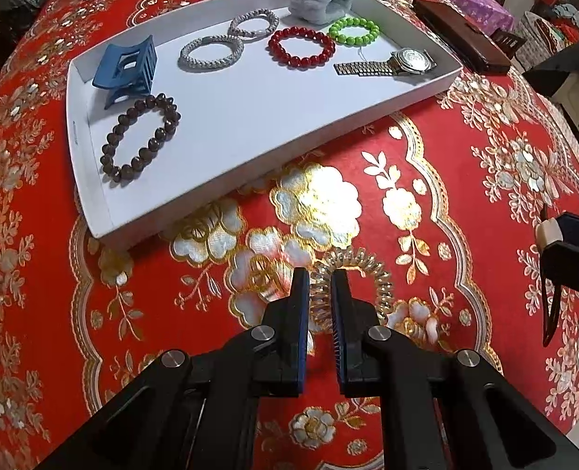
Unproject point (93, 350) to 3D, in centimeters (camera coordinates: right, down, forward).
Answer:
(-12.7, 7.6, 14.4)

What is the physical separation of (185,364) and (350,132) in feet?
0.64

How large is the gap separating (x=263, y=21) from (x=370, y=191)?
229 millimetres

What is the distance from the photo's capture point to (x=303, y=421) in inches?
5.61

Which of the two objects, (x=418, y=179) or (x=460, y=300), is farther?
(x=418, y=179)

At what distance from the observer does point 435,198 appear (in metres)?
0.20

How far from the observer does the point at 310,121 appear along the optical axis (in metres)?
0.21

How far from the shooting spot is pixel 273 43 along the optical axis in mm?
228

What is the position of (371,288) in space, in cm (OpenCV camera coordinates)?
(4.9, 3.3, 17.0)

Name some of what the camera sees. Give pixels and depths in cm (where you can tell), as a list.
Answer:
- metal wristwatch (387,64): 23.8 cm
- dark brown bead bracelet (140,137)
- red bead bracelet (300,46)
- clear-gold spiral hair tie (352,284)
- red floral desk (485,165): 21.3 cm
- green bead bracelet (354,30)

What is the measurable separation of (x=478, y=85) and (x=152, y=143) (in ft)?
1.14

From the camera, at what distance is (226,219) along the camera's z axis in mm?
180

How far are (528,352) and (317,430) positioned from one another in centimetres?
17.3

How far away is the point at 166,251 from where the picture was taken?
170mm

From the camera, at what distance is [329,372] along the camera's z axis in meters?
0.15

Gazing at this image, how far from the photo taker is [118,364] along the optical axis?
14.4 cm

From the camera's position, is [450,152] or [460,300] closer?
[460,300]

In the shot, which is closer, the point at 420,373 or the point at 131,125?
the point at 420,373
